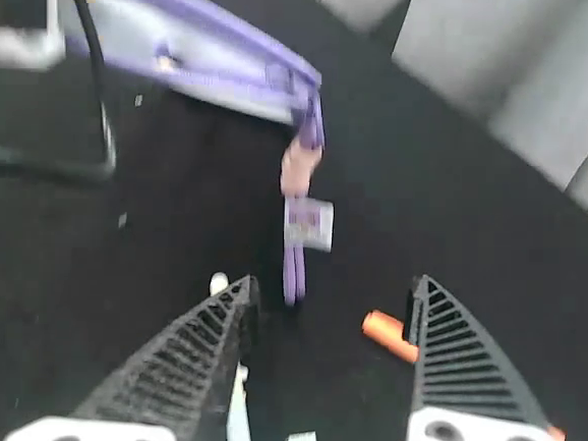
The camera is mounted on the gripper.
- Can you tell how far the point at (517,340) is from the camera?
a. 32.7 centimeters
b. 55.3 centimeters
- a
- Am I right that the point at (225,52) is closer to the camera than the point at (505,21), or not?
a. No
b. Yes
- b
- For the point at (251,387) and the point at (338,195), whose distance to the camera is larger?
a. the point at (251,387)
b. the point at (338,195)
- b
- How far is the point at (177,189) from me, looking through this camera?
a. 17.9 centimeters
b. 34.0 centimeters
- b
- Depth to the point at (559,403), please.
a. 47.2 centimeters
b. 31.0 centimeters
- b
